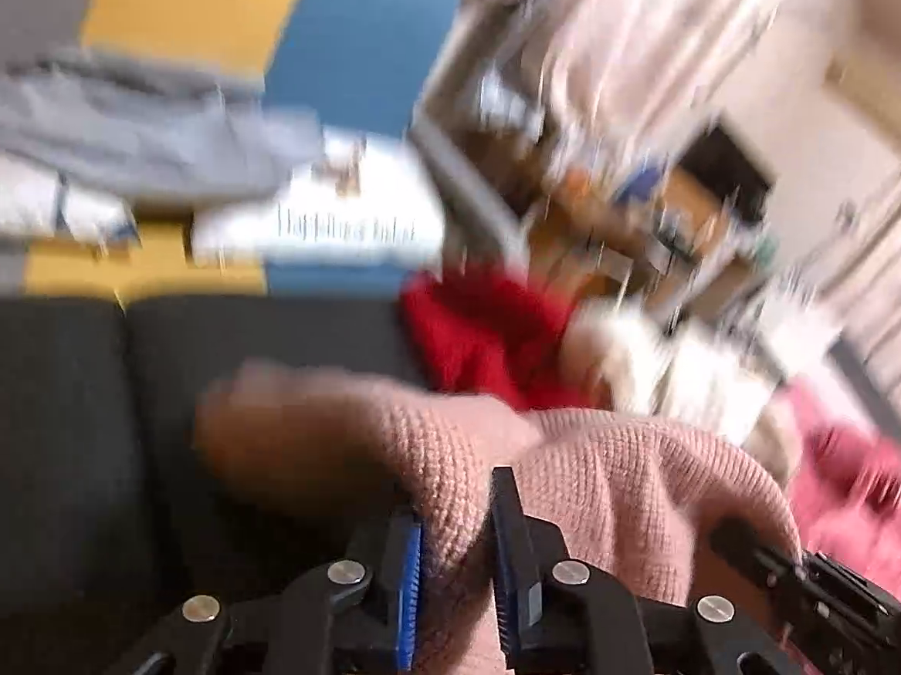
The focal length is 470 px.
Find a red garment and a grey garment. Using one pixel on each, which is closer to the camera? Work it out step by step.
Red garment: at (486, 332), depth ≈ 48.9 cm
Grey garment: at (165, 134), depth ≈ 57.9 cm
Comparison: 48.9 < 57.9
Closer to the camera: red garment
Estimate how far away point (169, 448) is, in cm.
26.8
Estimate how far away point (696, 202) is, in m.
2.13
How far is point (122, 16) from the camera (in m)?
0.52
